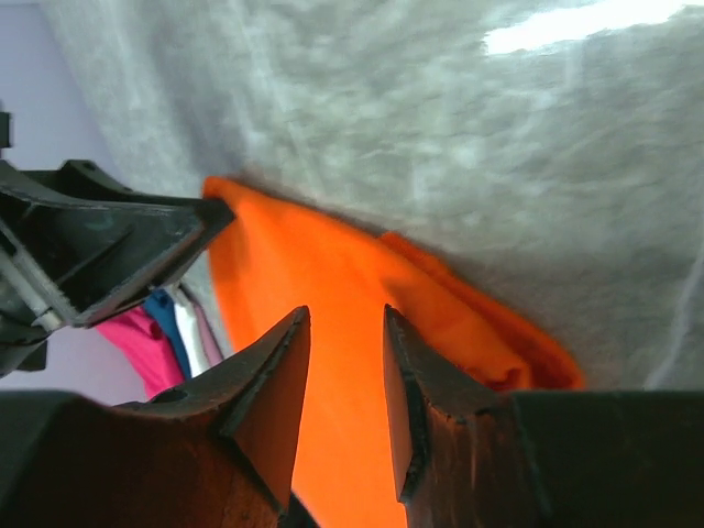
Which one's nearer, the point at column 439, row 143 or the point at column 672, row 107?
The point at column 672, row 107.
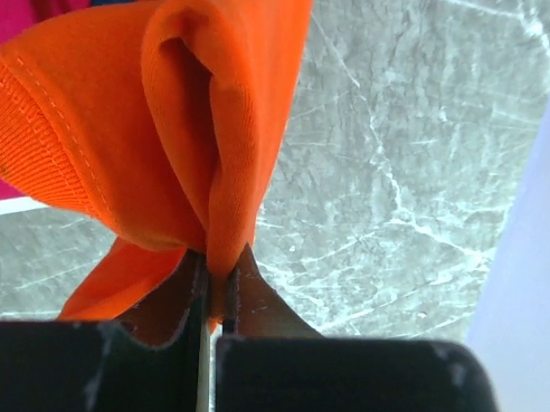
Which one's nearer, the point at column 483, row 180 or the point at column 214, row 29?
The point at column 214, row 29.
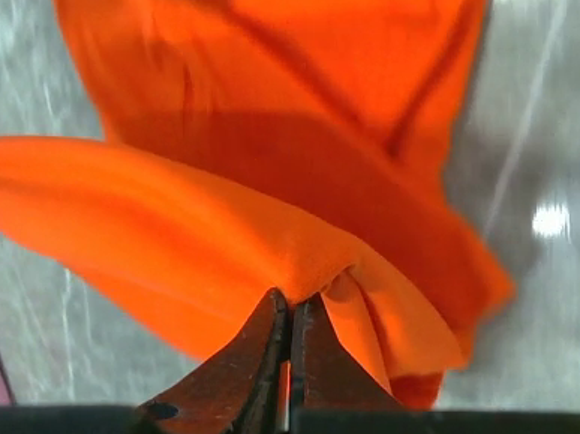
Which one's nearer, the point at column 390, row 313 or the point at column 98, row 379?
The point at column 390, row 313.
